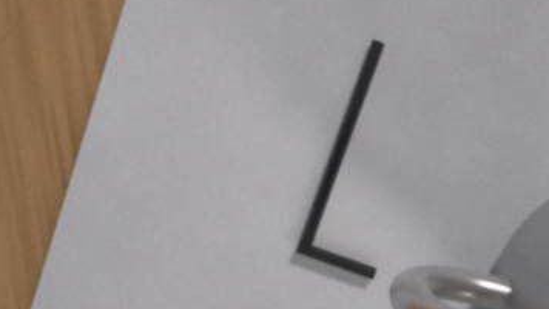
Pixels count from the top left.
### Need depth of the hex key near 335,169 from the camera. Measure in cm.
It's 20.8 centimeters away.

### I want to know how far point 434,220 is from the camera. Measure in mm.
Depth: 210 millimeters.

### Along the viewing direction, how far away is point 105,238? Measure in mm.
Maybe 222 millimeters.

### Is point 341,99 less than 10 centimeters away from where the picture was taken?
no

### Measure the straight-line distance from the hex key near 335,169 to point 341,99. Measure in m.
0.022 meters or so.

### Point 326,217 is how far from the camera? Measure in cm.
Close to 21.4 centimeters.

